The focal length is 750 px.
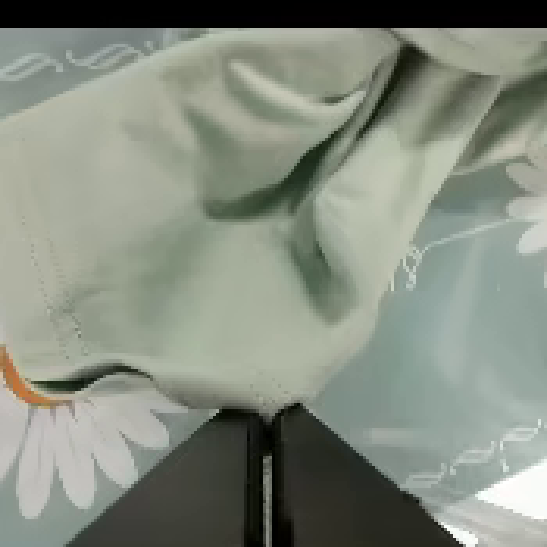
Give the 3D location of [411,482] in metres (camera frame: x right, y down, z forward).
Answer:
(0.069, 0.105, 0.373)

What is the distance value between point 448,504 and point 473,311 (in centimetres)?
10.2

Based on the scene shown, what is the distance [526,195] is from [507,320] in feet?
0.233

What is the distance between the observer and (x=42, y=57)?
0.303 meters

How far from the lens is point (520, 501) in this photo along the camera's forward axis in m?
0.402

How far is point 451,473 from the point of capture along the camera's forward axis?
38.4 centimetres

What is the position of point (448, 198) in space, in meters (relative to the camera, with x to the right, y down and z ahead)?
(0.091, -0.039, 0.393)

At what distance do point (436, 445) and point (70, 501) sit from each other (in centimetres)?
18.4

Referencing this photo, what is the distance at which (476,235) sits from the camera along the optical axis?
1.313 ft

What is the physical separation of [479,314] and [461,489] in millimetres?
92

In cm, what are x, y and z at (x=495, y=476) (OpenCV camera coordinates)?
(11.8, 10.8, 39.6)

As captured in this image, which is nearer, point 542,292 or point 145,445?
point 145,445

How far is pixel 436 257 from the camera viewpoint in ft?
1.272

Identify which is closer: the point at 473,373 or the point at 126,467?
the point at 126,467

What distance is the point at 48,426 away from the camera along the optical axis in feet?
0.978

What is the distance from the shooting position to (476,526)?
1.273 ft

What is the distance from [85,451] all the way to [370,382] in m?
0.140

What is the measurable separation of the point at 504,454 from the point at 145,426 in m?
0.200

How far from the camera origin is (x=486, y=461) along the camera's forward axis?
0.394 metres

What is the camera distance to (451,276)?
1.283 ft

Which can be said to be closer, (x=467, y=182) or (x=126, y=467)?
(x=126, y=467)
